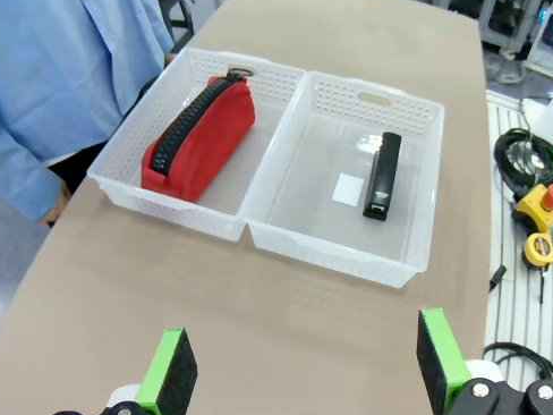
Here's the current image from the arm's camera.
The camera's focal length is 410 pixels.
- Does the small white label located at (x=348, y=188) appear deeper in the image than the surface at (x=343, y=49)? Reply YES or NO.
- NO
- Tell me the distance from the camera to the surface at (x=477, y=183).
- 0.591 m
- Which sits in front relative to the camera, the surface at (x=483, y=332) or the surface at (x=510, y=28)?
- the surface at (x=483, y=332)
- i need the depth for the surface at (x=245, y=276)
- 0.501 m
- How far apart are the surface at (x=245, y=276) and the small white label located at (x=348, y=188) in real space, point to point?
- 0.193 m
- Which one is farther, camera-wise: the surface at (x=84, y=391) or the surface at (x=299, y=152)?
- the surface at (x=299, y=152)
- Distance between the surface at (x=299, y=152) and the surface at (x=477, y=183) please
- 0.283 m
